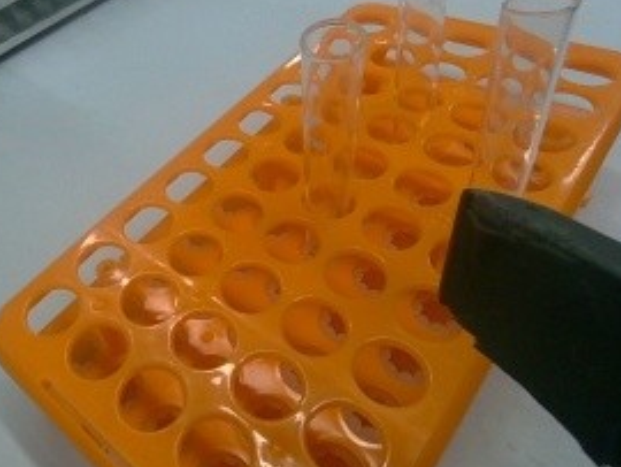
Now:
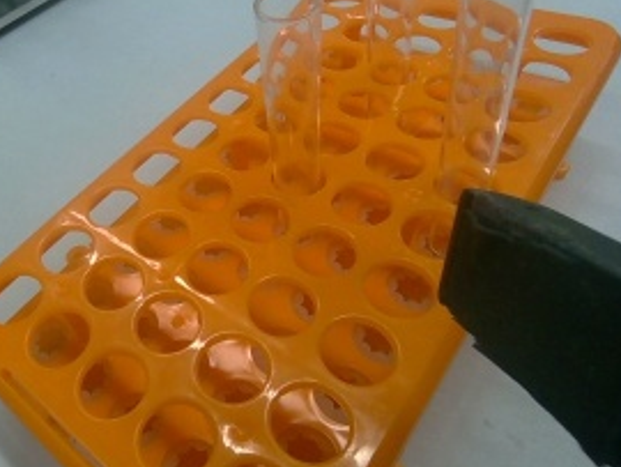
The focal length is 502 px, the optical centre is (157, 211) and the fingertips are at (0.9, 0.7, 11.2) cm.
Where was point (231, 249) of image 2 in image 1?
[262, 268]
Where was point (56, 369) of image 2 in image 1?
[95, 381]
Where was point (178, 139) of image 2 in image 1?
[208, 158]
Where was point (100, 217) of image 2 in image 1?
[132, 233]
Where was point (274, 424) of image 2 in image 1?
[308, 441]
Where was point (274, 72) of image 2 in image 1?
[315, 102]
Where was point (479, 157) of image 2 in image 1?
[505, 184]
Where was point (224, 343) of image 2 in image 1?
[254, 362]
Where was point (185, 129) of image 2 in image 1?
[214, 148]
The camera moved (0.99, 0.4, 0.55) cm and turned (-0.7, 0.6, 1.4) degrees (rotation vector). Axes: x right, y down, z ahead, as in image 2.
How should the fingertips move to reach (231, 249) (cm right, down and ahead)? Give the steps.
Match in image 1: (262, 268)
Lens distortion: small
With the camera's turn undone = (262, 268) rotated by (0.7, -0.6, -1.4) degrees = (258, 259)
Disparity in x = 258 - 231 = 27 px
Pixels from centre = 258 - 157 = 101 px
Depth = (focal length · move right - pixels from centre · move ahead) / disparity = (502 · 0.99 - 101 · 0.55) / 27 = (496.98 - 55.55) / 27 = 441.43 / 27 = 16.3 cm
Right of the camera = (x - centre x) · depth / focal length = (231 - 157) · 16.3 / 502 = 2.4 cm
Down from the camera = (y - centre y) · depth / focal length = (249 - 211) · 16.3 / 502 = 1.2 cm
Offset = (right, down, depth) - fingertips = (2.4, 1.2, 16.3) - (0.9, 0.7, 11.2) = (1.5, 0.5, 5.1) cm
Would closing now pinch that exact spot? no
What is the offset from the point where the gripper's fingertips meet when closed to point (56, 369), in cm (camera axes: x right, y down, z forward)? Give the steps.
Match in image 1: (95, 381)
Lens distortion: small
With the camera's turn undone = (95, 381) rotated by (0.7, -0.6, -1.4) degrees = (94, 376)
Disparity in x = 94 - 56 = 38 px
Pixels from centre = 94 - 157 = -63 px
Depth = (focal length · move right - pixels from centre · move ahead) / disparity = (502 · 0.99 - (-63) · 0.55) / 38 = (496.98 - (-34.65)) / 38 = 531.63 / 38 = 14.0 cm
Right of the camera = (x - centre x) · depth / focal length = (56 - 157) · 14.0 / 502 = -2.8 cm
Down from the camera = (y - centre y) · depth / focal length = (369 - 211) · 14.0 / 502 = 4.4 cm
Offset = (right, down, depth) - fingertips = (-2.8, 4.4, 14.0) - (0.9, 0.7, 11.2) = (-3.7, 3.7, 2.8) cm
Would closing now pinch that exact spot? no
